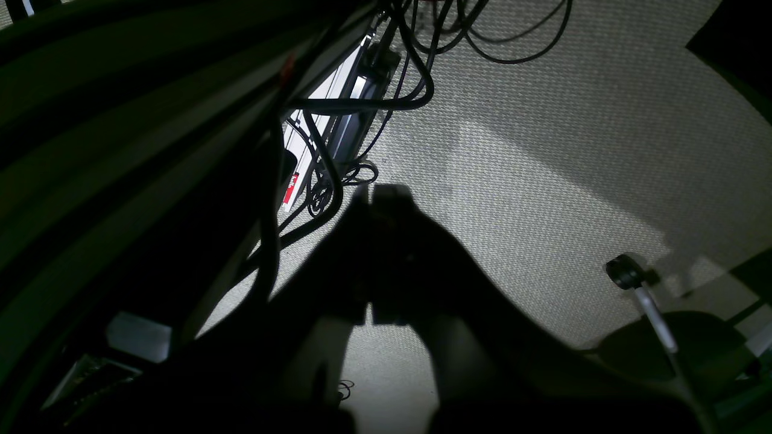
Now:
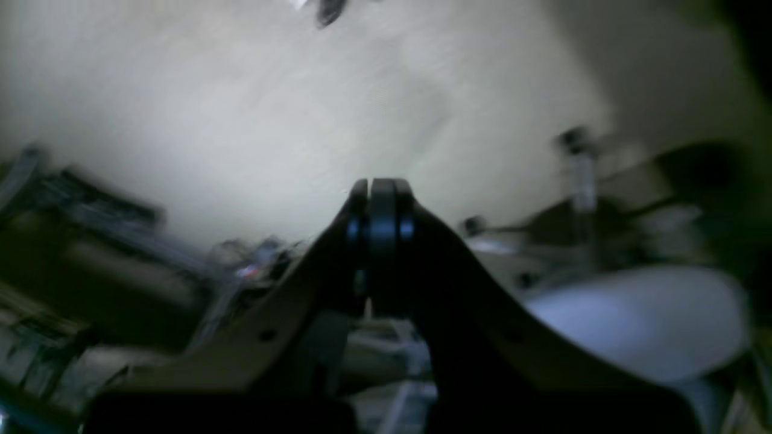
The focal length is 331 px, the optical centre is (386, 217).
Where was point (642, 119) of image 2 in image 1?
[706, 236]
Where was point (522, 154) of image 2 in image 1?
[563, 287]
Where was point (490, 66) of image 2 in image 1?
[500, 216]
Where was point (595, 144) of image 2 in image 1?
[652, 267]
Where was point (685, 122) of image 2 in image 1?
[766, 230]
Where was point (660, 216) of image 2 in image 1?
[762, 326]
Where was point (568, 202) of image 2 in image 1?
[635, 325]
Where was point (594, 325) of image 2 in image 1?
out of view
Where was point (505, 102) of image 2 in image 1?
[528, 245]
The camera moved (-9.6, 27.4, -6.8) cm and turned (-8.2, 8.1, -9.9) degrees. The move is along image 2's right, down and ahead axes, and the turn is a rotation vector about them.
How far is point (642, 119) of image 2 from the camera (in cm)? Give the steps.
Same point in image 1: (706, 236)
Lens distortion: small
Corrected for the turn = (706, 236) rotated by (8.2, -8.1, 9.9) degrees = (621, 234)
Disparity in y = 234 - 119 = 115 px
Pixels from centre = 234 - 217 = 17 px
Depth = (focal length × move down - pixels from centre × move ahead) / disparity = (331 × 27.4 - 17 × (-6.8)) / 115 = (9069.4 - (-115.6)) / 115 = 9185 / 115 = 79.9 cm
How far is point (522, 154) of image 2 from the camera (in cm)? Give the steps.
Same point in image 1: (563, 287)
Lens distortion: small
Corrected for the turn = (563, 287) rotated by (8.2, -8.1, 9.9) degrees = (494, 259)
Disparity in y = 259 - 154 = 105 px
Pixels from centre = 259 - 217 = 42 px
Depth = (focal length × move down - pixels from centre × move ahead) / disparity = (331 × 27.4 - 42 × (-6.8)) / 105 = (9069.4 - (-285.6)) / 105 = 9355 / 105 = 89.1 cm
